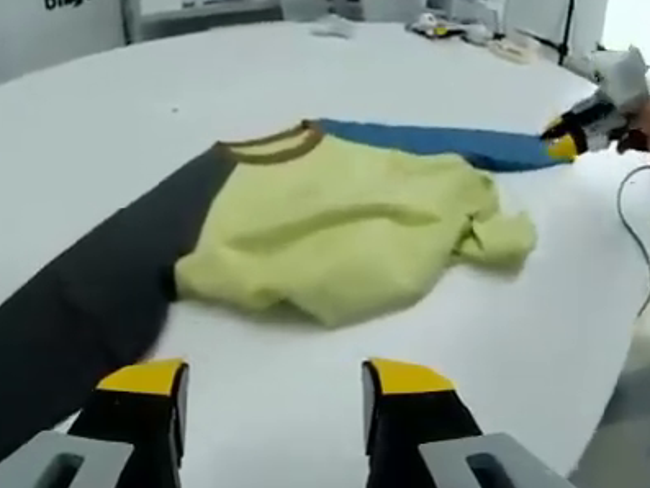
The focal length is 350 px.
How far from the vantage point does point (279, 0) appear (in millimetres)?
1875

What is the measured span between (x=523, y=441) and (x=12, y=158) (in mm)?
626

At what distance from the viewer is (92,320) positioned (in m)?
0.20

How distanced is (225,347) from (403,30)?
1.35 metres

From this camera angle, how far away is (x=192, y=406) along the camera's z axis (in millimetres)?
175

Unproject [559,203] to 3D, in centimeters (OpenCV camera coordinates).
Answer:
(30.7, -4.1, 37.4)

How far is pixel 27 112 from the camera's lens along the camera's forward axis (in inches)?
16.69

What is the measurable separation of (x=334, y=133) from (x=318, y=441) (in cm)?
33.7

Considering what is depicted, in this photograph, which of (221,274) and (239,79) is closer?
(221,274)

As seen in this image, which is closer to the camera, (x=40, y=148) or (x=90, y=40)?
(x=40, y=148)

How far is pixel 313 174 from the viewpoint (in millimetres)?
344

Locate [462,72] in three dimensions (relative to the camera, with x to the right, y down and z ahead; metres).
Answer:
(0.367, -0.418, 0.760)

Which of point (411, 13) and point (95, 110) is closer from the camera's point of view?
point (95, 110)

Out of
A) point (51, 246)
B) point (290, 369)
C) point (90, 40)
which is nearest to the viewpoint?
point (290, 369)

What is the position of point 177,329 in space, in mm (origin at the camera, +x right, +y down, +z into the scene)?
(-95, 59, 209)

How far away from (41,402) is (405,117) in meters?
0.54

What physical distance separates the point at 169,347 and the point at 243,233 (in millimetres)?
94

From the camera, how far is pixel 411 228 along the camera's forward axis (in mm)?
276

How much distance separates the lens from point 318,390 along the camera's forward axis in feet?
0.64

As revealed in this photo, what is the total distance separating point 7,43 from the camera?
1.28m

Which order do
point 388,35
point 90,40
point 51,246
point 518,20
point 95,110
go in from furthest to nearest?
point 518,20, point 90,40, point 388,35, point 95,110, point 51,246

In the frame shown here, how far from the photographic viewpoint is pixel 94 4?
156.8 cm

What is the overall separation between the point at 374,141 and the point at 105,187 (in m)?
0.31
